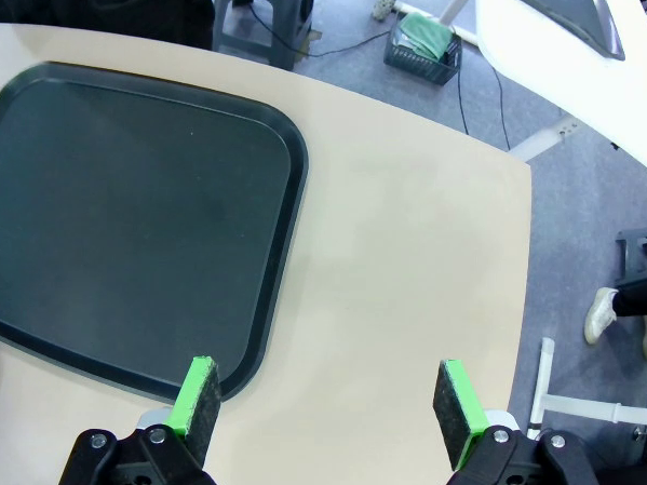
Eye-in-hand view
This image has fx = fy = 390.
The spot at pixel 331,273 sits 0.335 m from the camera.
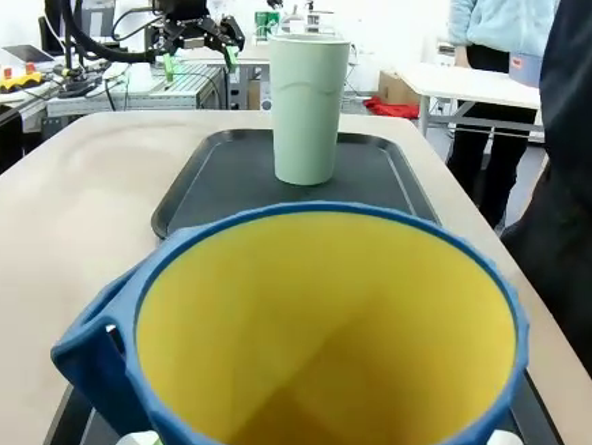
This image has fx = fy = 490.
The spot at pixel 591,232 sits 0.359 m from the camera.
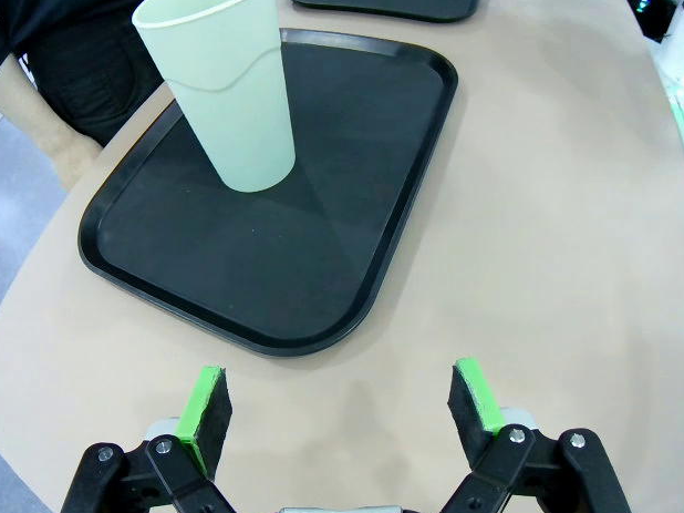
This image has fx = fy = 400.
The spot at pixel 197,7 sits 0.225 m from the camera.
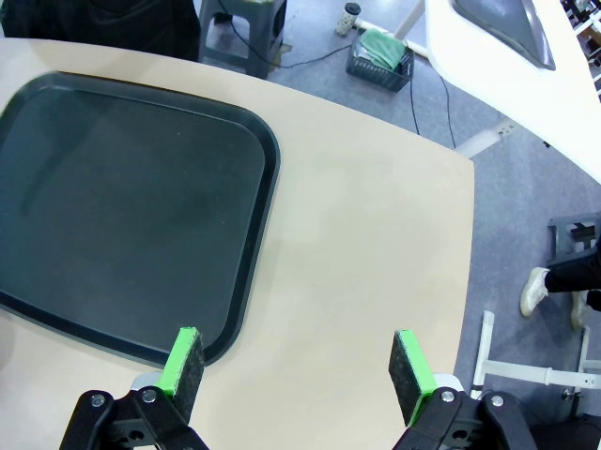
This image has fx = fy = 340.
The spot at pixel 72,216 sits 0.284 m from the camera.
